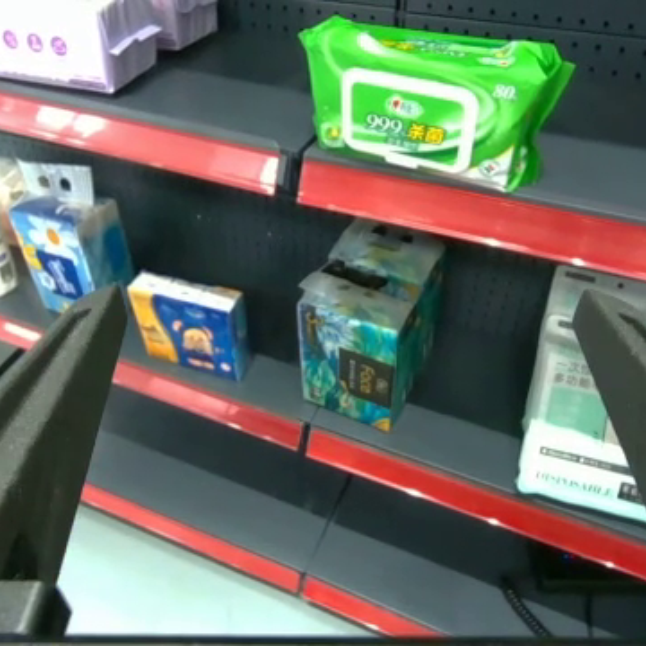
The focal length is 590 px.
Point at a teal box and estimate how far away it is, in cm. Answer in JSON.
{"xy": [72, 241], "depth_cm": 79.9}
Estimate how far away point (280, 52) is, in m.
0.711
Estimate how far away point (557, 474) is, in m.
0.698
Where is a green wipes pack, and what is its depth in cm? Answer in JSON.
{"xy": [436, 101], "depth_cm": 45.1}
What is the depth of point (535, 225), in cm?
47.7
